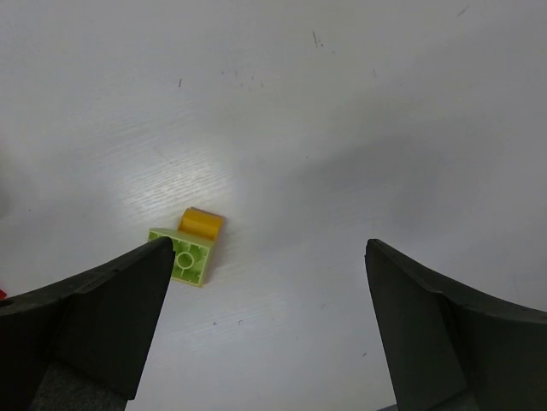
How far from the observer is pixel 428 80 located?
0.912 ft

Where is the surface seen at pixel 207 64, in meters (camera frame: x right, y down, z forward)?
(-0.060, -0.113, 0.272)

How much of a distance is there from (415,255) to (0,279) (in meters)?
0.367

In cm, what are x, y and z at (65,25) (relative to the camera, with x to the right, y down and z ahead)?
(-17.3, -14.2, 26.5)

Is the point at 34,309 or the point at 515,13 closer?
the point at 34,309

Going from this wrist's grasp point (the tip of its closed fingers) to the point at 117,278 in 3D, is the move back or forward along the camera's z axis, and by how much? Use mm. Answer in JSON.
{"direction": "back", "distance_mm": 49}

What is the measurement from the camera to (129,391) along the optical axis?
0.357ft

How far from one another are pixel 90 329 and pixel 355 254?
240mm

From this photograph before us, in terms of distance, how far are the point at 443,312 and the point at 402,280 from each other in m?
0.026

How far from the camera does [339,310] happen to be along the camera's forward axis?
303mm

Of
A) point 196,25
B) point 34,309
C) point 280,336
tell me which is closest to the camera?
point 34,309

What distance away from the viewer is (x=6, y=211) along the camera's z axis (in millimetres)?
283

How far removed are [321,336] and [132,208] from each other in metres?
0.203

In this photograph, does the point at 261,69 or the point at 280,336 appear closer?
the point at 261,69

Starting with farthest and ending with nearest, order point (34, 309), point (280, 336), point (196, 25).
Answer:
point (280, 336) > point (196, 25) > point (34, 309)

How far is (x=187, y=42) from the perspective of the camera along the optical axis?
0.269 meters

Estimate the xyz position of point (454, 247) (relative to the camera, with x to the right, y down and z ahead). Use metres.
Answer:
(0.155, 0.040, 0.298)

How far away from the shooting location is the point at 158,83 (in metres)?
0.273

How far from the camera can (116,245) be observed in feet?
0.951

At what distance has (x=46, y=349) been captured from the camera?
0.233 feet

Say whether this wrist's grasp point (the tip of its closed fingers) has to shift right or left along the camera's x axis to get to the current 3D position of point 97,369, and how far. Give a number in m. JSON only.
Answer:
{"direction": "left", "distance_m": 0.044}

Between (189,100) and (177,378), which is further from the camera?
(177,378)

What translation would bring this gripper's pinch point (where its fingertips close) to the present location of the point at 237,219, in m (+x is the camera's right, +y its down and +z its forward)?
(-0.032, -0.005, 0.140)

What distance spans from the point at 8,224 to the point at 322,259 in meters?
0.273

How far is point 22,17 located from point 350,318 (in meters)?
0.370

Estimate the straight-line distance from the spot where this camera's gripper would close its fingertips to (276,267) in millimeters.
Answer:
152

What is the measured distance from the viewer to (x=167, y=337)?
302 millimetres
